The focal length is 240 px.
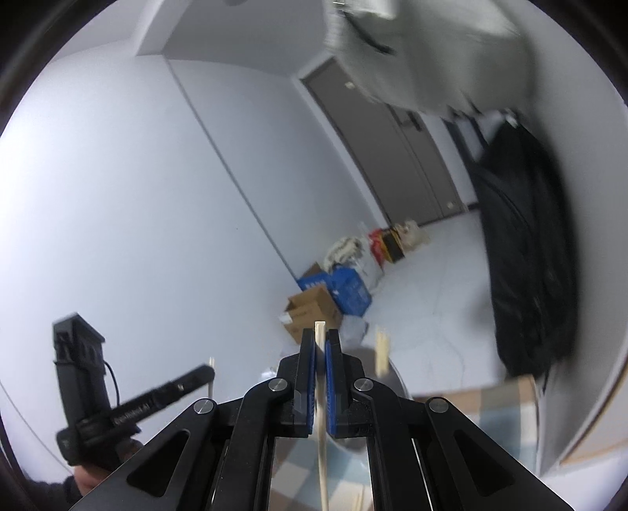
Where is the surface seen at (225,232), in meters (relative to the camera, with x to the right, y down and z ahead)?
(-0.499, -0.219, 1.209)

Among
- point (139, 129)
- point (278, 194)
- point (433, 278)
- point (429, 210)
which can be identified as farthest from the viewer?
point (429, 210)

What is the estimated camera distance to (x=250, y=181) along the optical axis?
140.7cm

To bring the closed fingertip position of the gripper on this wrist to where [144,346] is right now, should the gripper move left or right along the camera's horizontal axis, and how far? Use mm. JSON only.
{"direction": "left", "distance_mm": 739}

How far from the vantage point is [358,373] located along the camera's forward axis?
8.6 centimetres

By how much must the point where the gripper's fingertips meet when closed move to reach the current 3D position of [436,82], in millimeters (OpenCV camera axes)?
(126, -244, 49)

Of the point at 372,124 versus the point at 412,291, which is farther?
the point at 372,124

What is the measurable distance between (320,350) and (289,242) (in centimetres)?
145.7

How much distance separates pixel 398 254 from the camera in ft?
6.190

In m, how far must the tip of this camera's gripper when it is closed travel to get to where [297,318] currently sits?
1.114

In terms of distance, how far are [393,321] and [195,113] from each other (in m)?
1.775

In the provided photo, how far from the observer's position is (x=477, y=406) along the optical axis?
256mm

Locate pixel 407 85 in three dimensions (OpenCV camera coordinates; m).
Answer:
(0.100, -0.212, 0.199)

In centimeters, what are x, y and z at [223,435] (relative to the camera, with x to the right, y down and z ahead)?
(-3.1, 5.3, 6.1)

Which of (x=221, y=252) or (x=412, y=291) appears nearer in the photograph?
(x=221, y=252)

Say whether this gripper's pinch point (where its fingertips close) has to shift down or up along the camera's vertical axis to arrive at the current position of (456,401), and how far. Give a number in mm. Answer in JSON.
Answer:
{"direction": "down", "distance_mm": 159}

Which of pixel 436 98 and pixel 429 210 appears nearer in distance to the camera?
pixel 436 98

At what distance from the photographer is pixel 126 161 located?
82.5cm

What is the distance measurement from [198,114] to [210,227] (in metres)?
0.820

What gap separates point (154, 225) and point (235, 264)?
1.561 ft

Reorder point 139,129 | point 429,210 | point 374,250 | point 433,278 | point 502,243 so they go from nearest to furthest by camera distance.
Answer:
point 502,243 < point 139,129 < point 433,278 < point 374,250 < point 429,210

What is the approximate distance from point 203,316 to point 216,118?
4.209 ft

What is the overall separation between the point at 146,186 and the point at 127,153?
244 mm

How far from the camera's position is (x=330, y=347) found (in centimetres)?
10.3

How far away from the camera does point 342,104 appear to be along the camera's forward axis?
2.017m

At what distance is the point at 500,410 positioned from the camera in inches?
8.82

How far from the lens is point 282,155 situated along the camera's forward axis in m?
1.680
